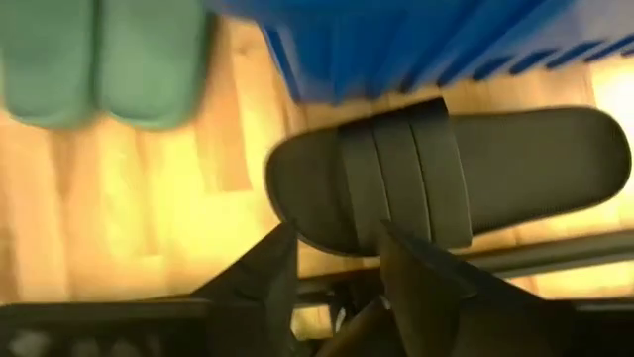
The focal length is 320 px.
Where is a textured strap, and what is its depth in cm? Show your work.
Position in the image: (439, 154)
Edge pixels: (427, 103), (456, 246)
Span in pixels = sqrt((456 - 427)^2 + (246 - 103)^2) = 146 px
Real span: about 10.1 cm
Depth = focal length * real span / span in pixels = 320 * 10.1 / 146 = 22.1 cm
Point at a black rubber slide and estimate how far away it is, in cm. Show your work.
Position in the image: (463, 177)
Edge pixels: (430, 101), (468, 245)
Span in pixels = sqrt((468 - 430)^2 + (245 - 101)^2) = 149 px
Real span: about 10.2 cm
Depth = focal length * real span / span in pixels = 320 * 10.2 / 149 = 21.9 cm
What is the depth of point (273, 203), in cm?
25.3
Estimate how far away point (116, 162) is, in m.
0.283
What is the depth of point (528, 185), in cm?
24.9
